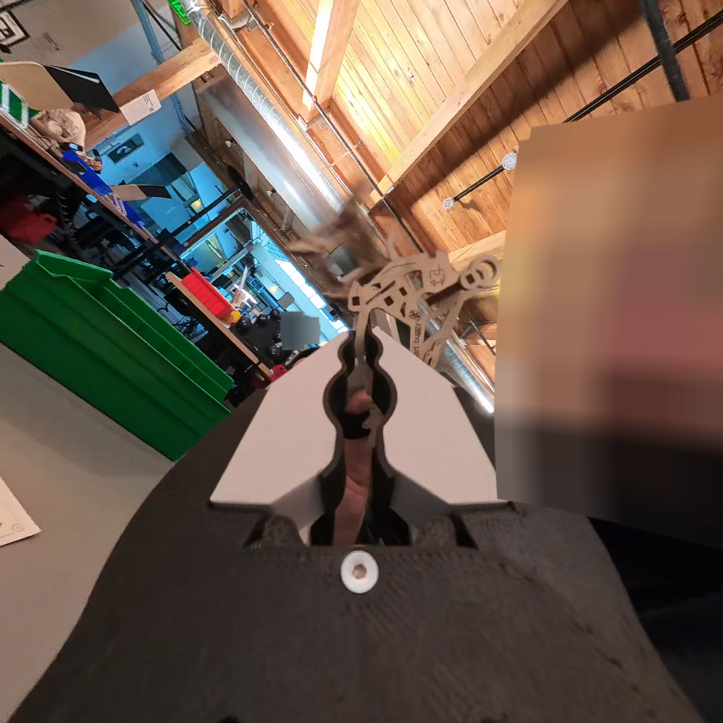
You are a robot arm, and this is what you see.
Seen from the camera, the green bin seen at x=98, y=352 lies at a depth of 0.36 meters.
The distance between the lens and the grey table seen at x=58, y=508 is 0.24 meters.
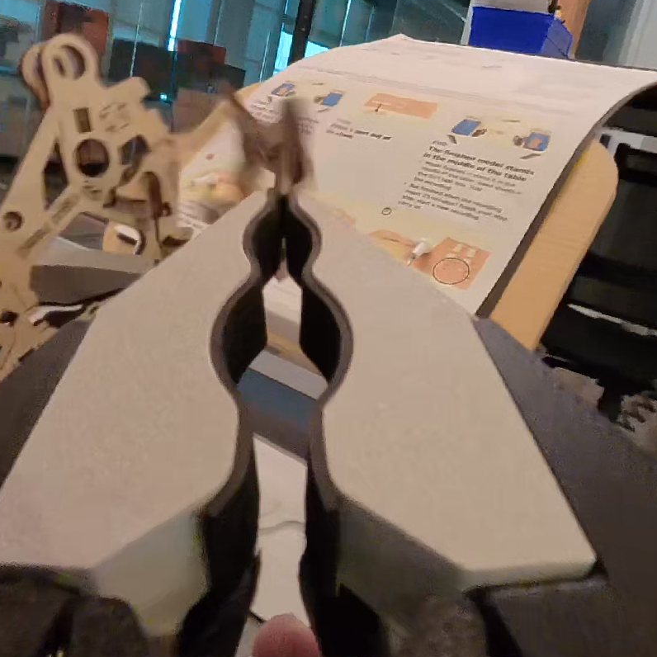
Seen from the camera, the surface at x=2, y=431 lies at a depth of 0.08 meters.
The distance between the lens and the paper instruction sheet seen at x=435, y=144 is 0.48 meters.
